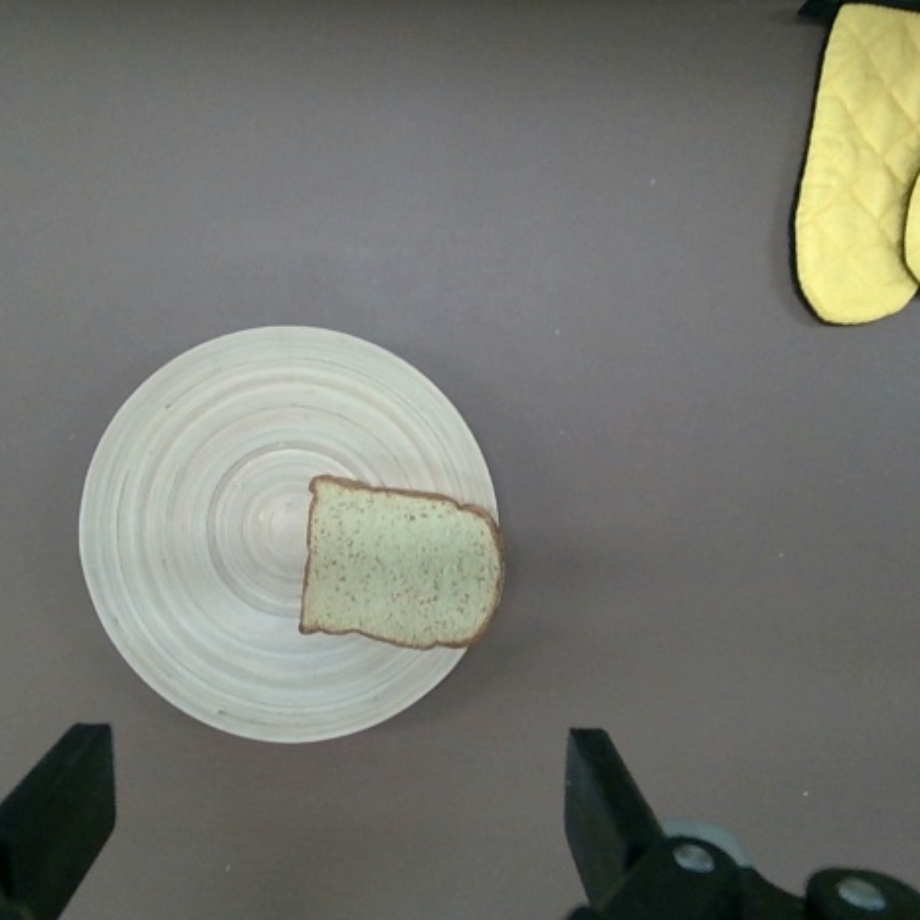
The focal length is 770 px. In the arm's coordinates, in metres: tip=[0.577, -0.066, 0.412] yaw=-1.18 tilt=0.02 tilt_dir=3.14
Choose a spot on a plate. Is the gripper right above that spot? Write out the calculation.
Plate: at (208, 460)
Where the gripper would land: (382, 481)
Gap right in the image ≈ -0.128 m
Gap up in the image ≈ 0.018 m
Image right, in the arm's axes = (cos(yaw), sin(yaw)) = (cos(-1.18), sin(-1.18)) = (0.381, -0.925)
Image up, in the arm's axes = (-sin(yaw), cos(yaw)) = (0.925, 0.381)
Move = gap right · image right + gap up · image up = -0.128 · (0.381, -0.925) + 0.018 · (0.925, 0.381) = (-0.032, 0.125) m
Target = tip + move = (0.577, -0.066) + (-0.032, 0.125) = (0.545, 0.059) m
Distance to move = √((-0.032)² + 0.125²) = 0.129 m
Lined up (within 0.02 m)? 0.129 ≥ 0.02, so no
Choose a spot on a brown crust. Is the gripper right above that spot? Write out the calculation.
Brown crust: at (349, 483)
Where the gripper would land: (382, 481)
Gap right in the image ≈ -0.025 m
Gap up in the image ≈ 0.000 m
Image right, in the arm's axes = (cos(yaw), sin(yaw)) = (cos(-1.18), sin(-1.18)) = (0.381, -0.925)
Image up, in the arm's axes = (-sin(yaw), cos(yaw)) = (0.925, 0.381)
Move = gap right · image right + gap up · image up = -0.025 · (0.381, -0.925) + 0.000 · (0.925, 0.381) = (-0.010, 0.023) m
Target = tip + move = (0.577, -0.066) + (-0.010, 0.023) = (0.567, -0.043) m
Distance to move = √((-0.010)² + 0.023²) = 0.025 m
Lined up (within 0.02 m)? 0.025 ≥ 0.02, so no
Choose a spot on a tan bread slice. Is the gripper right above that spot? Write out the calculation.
Tan bread slice: at (406, 564)
Where the gripper would land: (382, 481)
Gap right in the image ≈ 0.016 m
Gap up in the image ≈ -0.056 m
Image right, in the arm's axes = (cos(yaw), sin(yaw)) = (cos(-1.18), sin(-1.18)) = (0.381, -0.925)
Image up, in the arm's axes = (-sin(yaw), cos(yaw)) = (0.925, 0.381)
Move = gap right · image right + gap up · image up = 0.016 · (0.381, -0.925) + (-0.056) · (0.925, 0.381) = (-0.046, -0.036) m
Target = tip + move = (0.577, -0.066) + (-0.046, -0.036) = (0.531, -0.102) m
Distance to move = √((-0.046)² + (-0.036)²) = 0.058 m
Lined up (within 0.02 m)? 0.058 ≥ 0.02, so no
